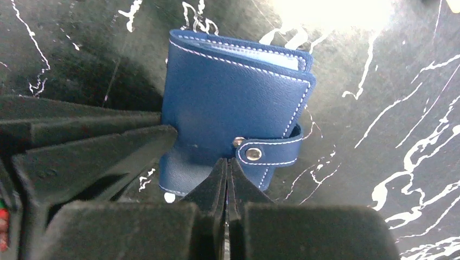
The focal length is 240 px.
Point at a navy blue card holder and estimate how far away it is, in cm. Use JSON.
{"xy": [234, 97], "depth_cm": 12.4}
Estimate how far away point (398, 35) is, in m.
0.124
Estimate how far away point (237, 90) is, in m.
0.122
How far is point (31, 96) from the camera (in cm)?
13.9
